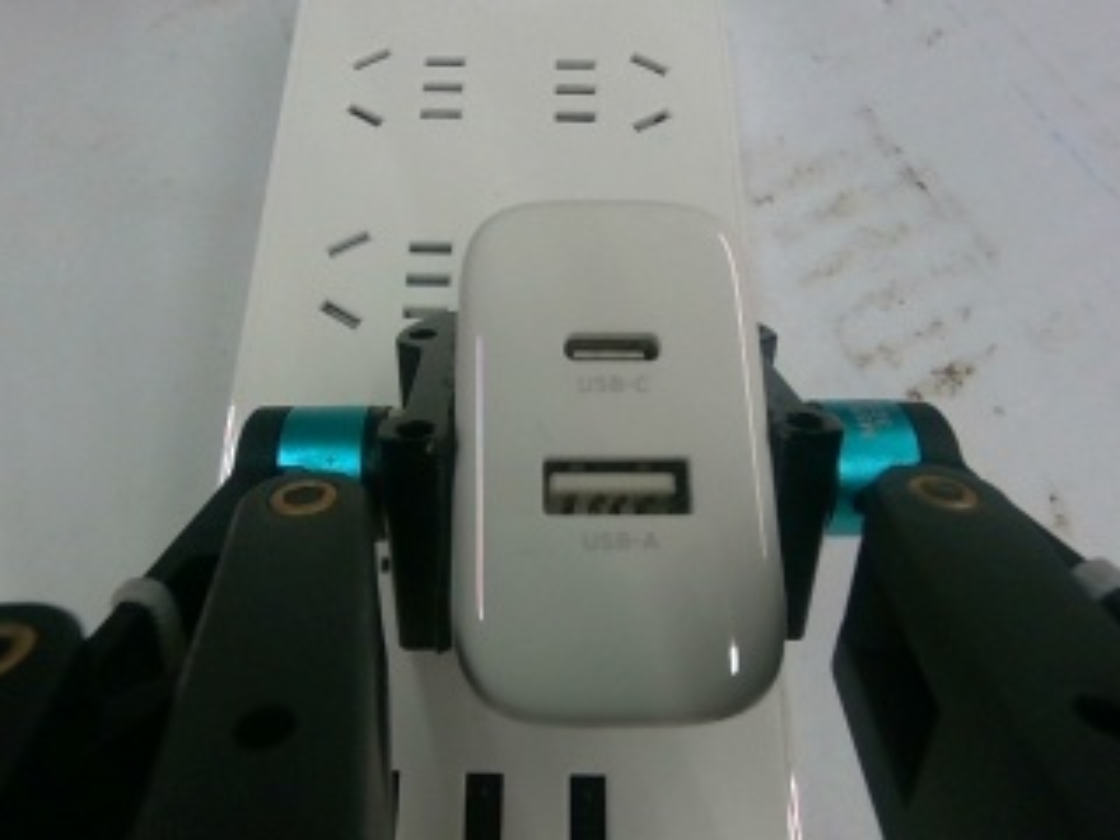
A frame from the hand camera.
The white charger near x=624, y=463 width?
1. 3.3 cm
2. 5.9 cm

1.

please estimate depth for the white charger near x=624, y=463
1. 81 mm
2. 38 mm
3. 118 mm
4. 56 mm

1.

